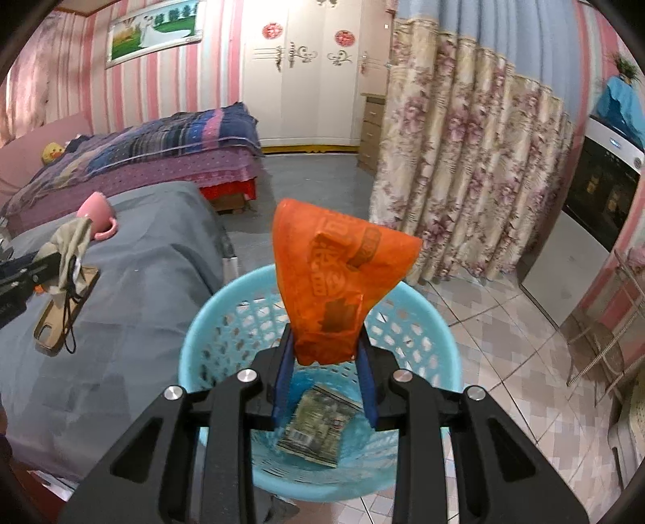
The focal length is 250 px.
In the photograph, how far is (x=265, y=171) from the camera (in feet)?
6.548

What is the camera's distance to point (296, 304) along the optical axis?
0.105m

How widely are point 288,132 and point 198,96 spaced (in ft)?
4.308

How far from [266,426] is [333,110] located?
9.290ft

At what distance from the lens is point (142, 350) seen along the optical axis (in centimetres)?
18.4

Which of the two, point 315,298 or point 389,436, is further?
point 389,436

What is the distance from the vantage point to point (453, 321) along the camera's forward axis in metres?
0.873

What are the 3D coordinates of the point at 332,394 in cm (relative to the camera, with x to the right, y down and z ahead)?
(1.5, 20.3, 35.1)

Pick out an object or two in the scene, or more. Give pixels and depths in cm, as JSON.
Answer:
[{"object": "greenish packet", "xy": [319, 423], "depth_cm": 31.6}, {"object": "orange plastic wrapper", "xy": [335, 274], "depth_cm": 10.0}, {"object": "light blue basket", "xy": [210, 323], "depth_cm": 22.4}]

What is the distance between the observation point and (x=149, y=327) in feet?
0.676

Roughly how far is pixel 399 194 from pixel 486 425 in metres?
0.718

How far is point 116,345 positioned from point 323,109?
8.967ft

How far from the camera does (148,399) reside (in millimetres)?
149

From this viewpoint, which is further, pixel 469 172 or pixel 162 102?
pixel 162 102

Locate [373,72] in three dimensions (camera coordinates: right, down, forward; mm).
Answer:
(553, -2122, 2096)

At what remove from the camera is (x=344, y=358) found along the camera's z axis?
0.366ft

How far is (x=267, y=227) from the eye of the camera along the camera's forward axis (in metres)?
1.306

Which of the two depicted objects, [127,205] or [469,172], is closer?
[127,205]
